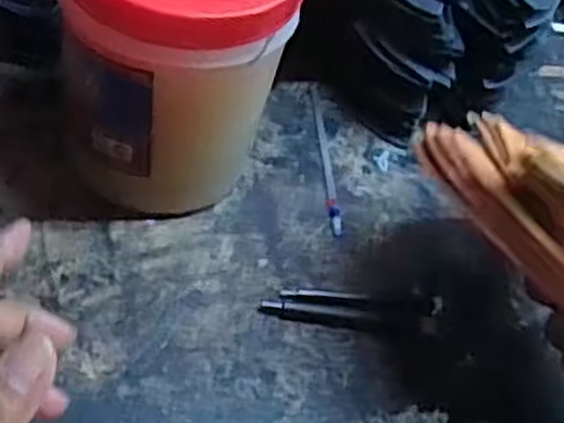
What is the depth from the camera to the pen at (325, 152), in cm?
50.3
